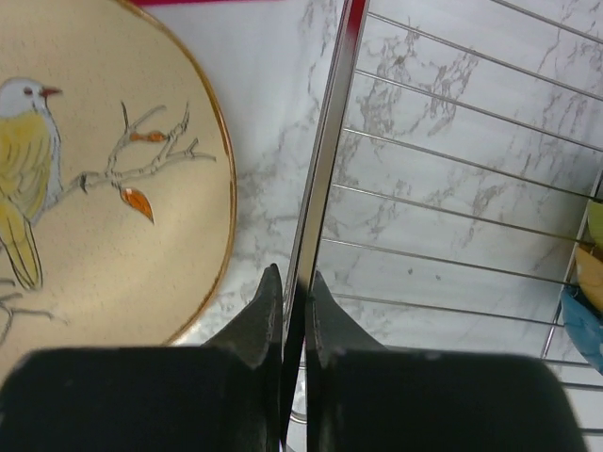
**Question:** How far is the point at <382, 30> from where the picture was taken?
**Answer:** Close to 21.8cm.

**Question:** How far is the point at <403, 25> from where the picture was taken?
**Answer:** Close to 22.1cm.

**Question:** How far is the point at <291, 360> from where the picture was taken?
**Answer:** Close to 10.5cm.

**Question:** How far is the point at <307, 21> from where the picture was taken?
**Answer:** Close to 20.8cm.

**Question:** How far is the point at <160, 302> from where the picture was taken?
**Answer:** Close to 19.8cm.

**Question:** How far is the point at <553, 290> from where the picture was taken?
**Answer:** Close to 28.4cm.

